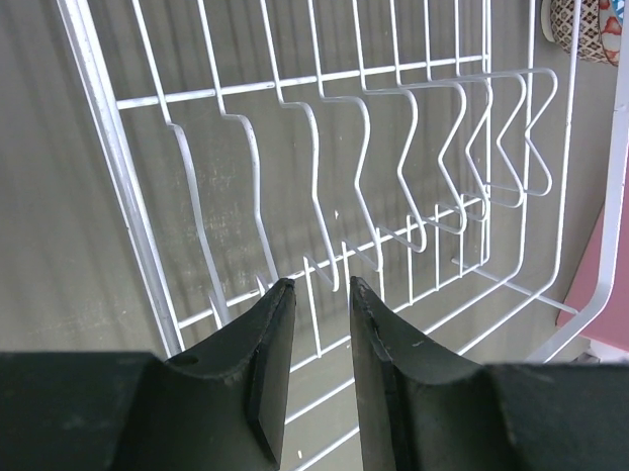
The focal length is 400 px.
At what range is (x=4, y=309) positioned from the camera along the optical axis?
176mm

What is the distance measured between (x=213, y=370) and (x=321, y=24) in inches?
8.86

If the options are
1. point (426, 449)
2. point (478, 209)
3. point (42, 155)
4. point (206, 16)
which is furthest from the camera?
point (478, 209)

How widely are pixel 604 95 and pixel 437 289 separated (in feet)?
1.167

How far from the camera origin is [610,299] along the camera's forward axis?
0.503 metres

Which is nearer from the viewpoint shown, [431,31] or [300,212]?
[300,212]

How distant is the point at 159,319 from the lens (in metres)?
0.198

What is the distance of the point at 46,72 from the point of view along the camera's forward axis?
0.548ft

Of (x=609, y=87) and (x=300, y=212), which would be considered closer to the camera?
(x=300, y=212)

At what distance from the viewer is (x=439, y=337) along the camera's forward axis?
0.377 meters

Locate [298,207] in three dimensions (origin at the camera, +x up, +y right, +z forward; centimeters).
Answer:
(1.8, -1.0, 25.5)

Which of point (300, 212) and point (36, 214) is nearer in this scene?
point (36, 214)

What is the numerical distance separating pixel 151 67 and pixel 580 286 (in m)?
0.582

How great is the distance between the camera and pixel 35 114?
168 mm

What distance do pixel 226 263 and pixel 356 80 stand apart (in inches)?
5.72

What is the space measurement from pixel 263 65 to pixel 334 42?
0.052m

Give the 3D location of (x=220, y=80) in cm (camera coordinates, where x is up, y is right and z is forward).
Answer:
(8.2, -5.0, 20.9)

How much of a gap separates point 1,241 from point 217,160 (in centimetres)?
10.5

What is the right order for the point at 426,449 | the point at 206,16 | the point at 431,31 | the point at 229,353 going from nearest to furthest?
the point at 426,449 → the point at 229,353 → the point at 206,16 → the point at 431,31

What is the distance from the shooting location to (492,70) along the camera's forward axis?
1.113ft

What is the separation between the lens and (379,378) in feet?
0.215

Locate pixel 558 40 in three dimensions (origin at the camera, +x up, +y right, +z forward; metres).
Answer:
(0.184, 0.231, 0.368)

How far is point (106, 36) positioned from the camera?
0.580ft
